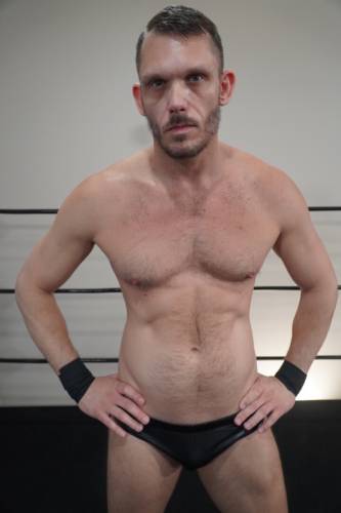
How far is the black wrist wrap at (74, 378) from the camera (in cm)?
91.0
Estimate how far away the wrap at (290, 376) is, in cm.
94.4
